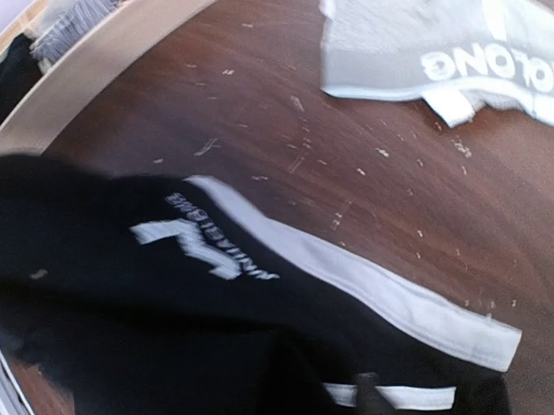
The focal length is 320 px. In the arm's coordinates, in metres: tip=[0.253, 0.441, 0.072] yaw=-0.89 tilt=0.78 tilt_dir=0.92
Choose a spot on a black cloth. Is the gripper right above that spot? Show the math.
Black cloth: at (7, 81)
Where the gripper would land: (289, 372)
Error right in the picture ≈ -0.234 m
Error up in the picture ≈ 0.216 m
Picture right, in the arm's axes = (cos(yaw), sin(yaw)) = (cos(-0.89), sin(-0.89)) = (0.629, -0.777)
Picture up, in the arm's axes = (-sin(yaw), cos(yaw)) = (0.777, 0.629)
Move = error right · picture right + error up · picture up = -0.234 · (0.629, -0.777) + 0.216 · (0.777, 0.629) = (0.021, 0.318) m
Goal = tip + move = (0.253, 0.441) + (0.021, 0.318) = (0.274, 0.759) m
Length of the move = √(0.021² + 0.318²) = 0.319 m
Lined up (within 0.02 m)? 0.319 ≥ 0.02, so no
